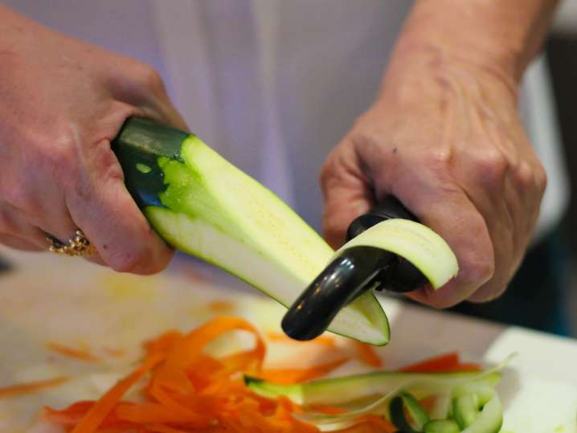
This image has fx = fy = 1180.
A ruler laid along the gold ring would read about 2.4 centimetres.
